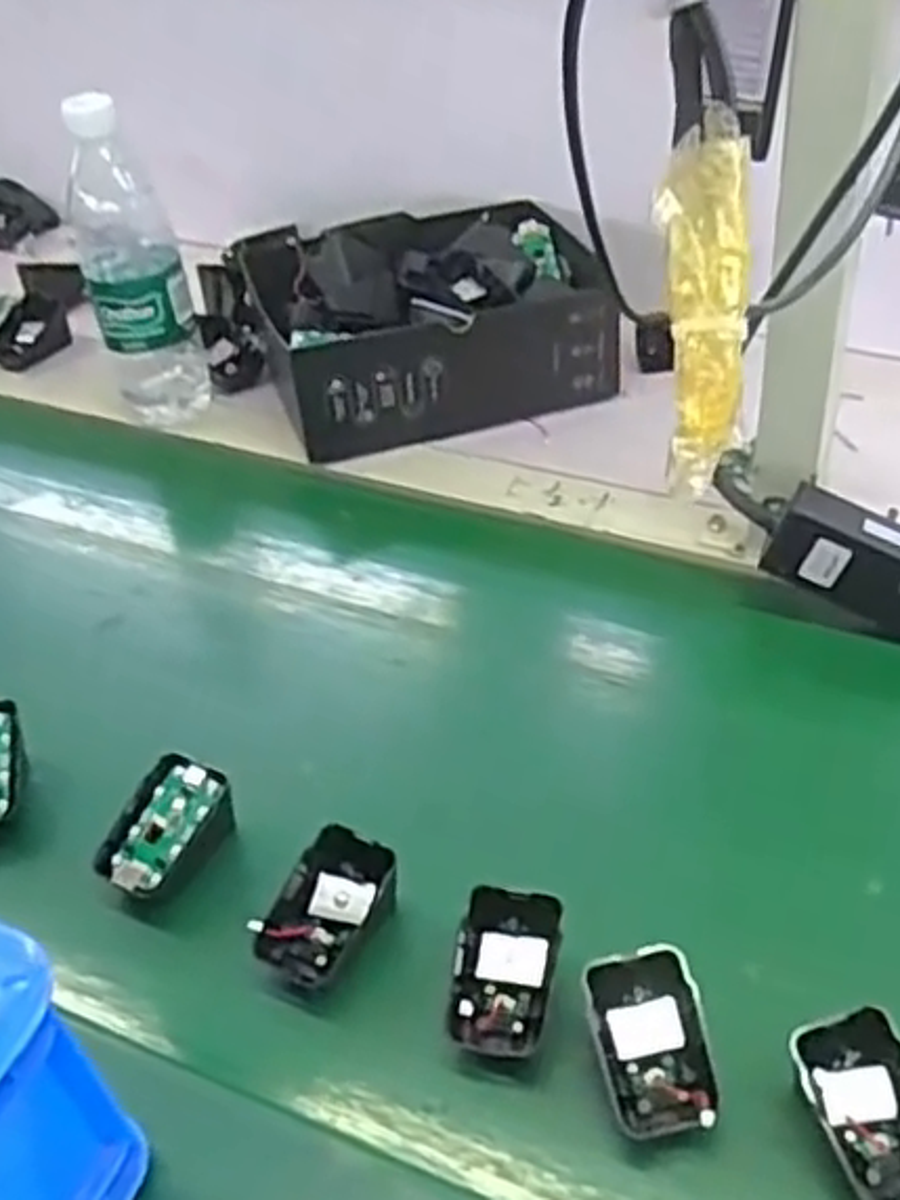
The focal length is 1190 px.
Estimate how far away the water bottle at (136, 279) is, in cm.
84.2
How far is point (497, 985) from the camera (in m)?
0.490
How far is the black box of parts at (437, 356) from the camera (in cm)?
89.9
